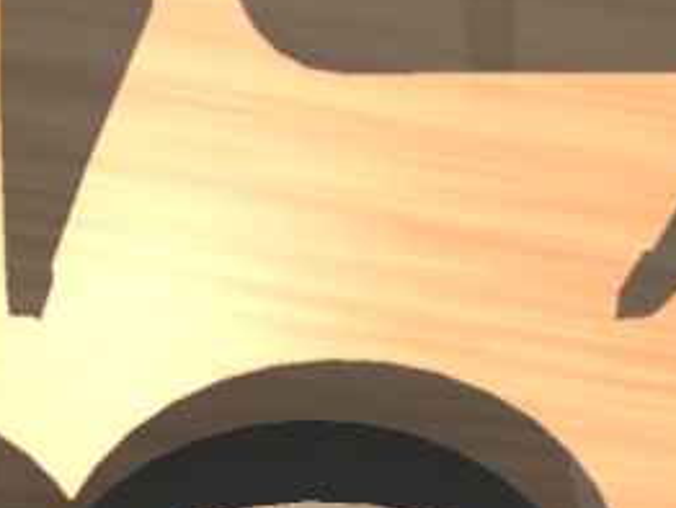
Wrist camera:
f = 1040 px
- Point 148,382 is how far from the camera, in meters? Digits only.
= 0.170
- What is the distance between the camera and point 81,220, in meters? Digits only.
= 0.160
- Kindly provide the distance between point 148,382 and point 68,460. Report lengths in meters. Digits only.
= 0.021
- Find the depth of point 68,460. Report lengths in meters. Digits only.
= 0.175
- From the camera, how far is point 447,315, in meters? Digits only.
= 0.169
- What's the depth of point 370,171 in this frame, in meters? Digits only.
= 0.160
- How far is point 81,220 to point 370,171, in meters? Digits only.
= 0.046
